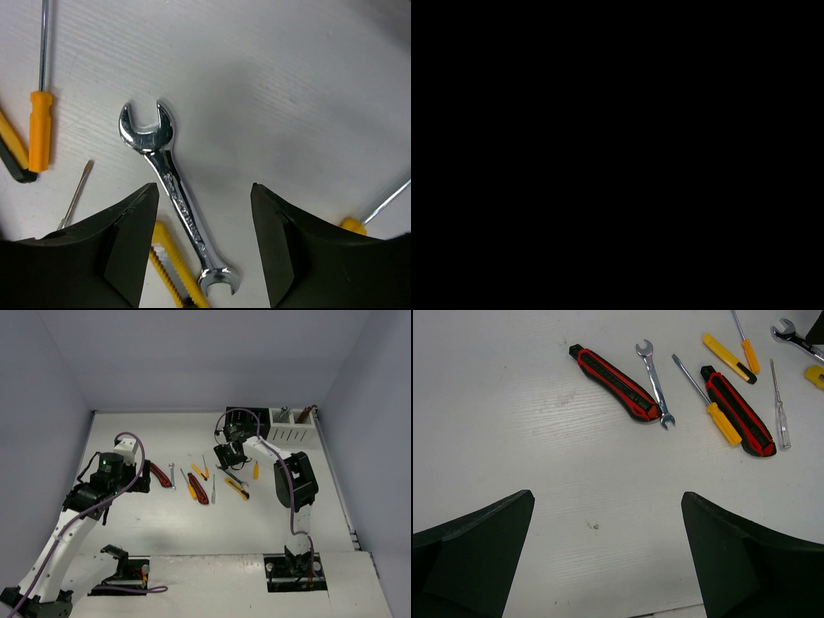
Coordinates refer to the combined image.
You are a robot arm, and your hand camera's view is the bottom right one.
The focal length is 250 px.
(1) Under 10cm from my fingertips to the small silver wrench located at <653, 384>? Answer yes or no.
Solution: no
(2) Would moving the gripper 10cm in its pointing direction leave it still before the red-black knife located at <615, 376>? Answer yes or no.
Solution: yes
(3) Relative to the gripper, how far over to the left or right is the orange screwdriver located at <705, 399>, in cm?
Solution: right by 13.5cm
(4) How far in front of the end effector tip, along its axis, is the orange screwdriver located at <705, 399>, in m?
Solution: about 0.226m
